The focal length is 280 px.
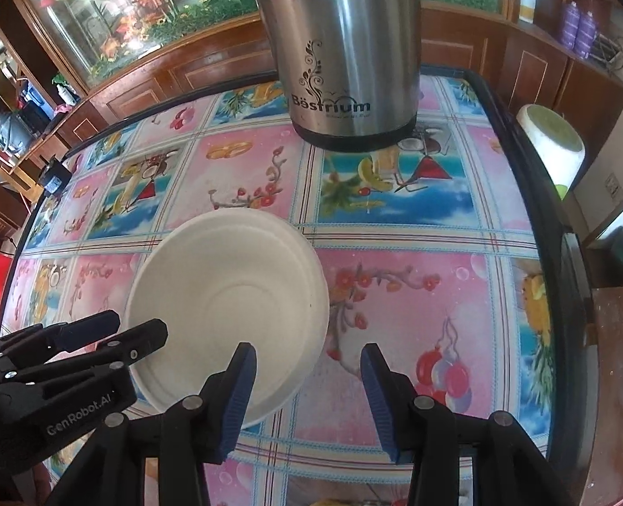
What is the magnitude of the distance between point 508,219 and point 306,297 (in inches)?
6.66

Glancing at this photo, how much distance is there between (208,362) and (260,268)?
73 millimetres

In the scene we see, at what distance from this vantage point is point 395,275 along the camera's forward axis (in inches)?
6.85

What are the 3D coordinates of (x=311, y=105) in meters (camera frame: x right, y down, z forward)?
(0.000, -0.117, 0.198)

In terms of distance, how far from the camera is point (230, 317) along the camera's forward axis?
7.05 inches

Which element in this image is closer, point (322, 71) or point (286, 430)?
point (286, 430)

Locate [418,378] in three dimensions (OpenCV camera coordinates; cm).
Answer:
(6.3, 7.2, 14.2)

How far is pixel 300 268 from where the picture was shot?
0.143 metres

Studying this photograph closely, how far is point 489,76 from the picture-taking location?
72.6 cm

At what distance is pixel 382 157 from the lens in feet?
0.731

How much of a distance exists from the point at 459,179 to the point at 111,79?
4.416 feet

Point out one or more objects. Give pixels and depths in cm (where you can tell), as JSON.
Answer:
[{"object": "white bin", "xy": [550, 145]}, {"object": "tall steel thermos", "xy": [347, 53], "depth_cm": 15.5}]

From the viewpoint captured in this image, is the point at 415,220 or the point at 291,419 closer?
the point at 291,419

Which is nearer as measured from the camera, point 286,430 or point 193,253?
point 286,430

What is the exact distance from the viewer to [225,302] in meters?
0.185

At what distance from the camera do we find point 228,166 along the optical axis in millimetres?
252

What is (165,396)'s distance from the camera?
0.405 ft

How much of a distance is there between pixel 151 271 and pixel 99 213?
0.211 meters
